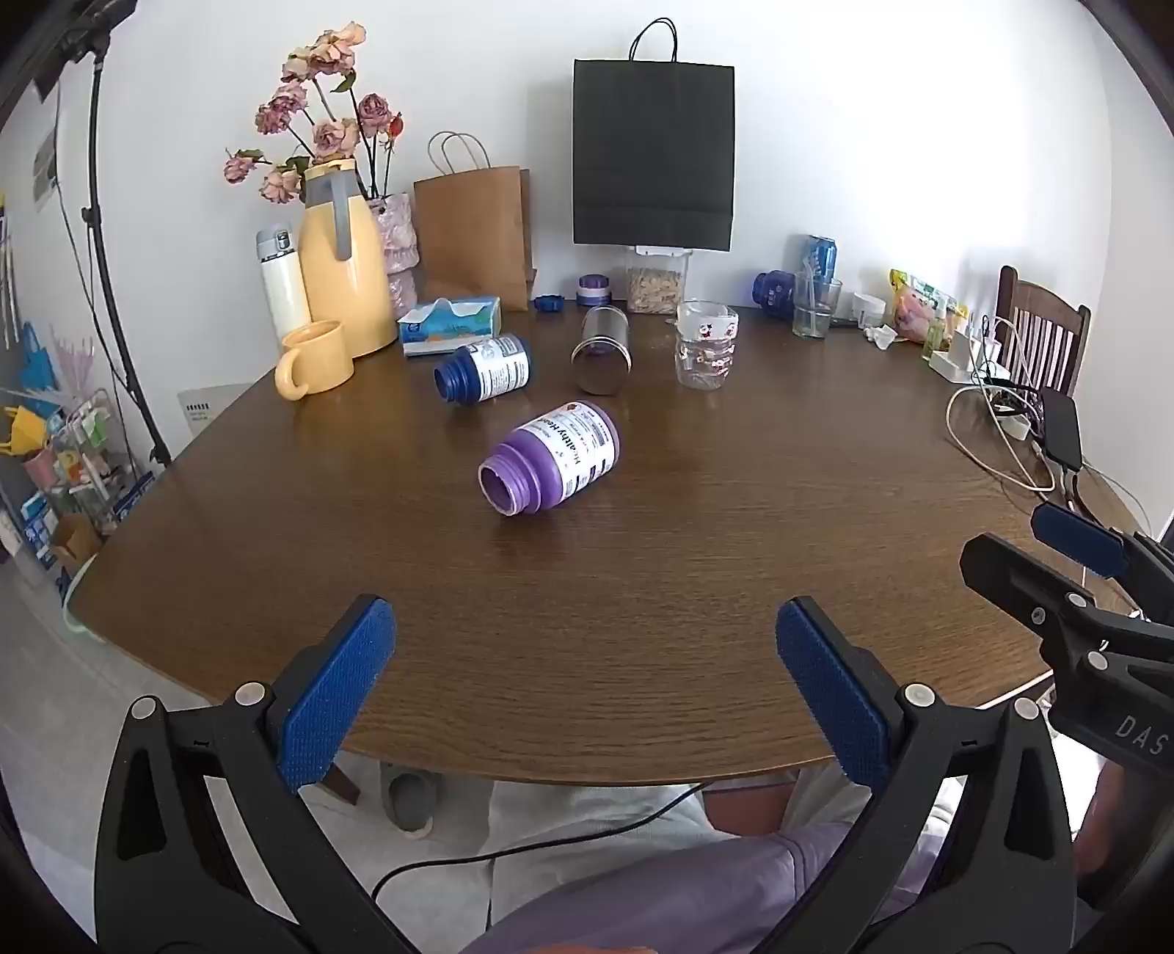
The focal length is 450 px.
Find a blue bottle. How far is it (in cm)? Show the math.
Position in the image: (485, 369)
Edges: (436, 386), (528, 355)
Apparent span = √((528 − 436)² + (386 − 355)²) = 97 px
Physical span ≈ 10.2 cm
Depth = focal length × physical span / apparent span = 450 × 10.2 / 97 = 47.3 cm
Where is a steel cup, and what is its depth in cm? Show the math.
Position in the image: (602, 351)
Edges: (571, 353), (628, 348)
Apparent span = √((628 − 571)² + (353 − 348)²) = 57 px
Physical span ≈ 6.0 cm
Depth = focal length × physical span / apparent span = 450 × 6.0 / 57 = 47.4 cm
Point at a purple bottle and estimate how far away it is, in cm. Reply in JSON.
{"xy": [555, 459], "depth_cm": 30.7}
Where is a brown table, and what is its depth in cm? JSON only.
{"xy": [661, 588], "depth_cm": 28.1}
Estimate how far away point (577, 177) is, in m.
0.591
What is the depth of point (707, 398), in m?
0.486
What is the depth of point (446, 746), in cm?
19.4
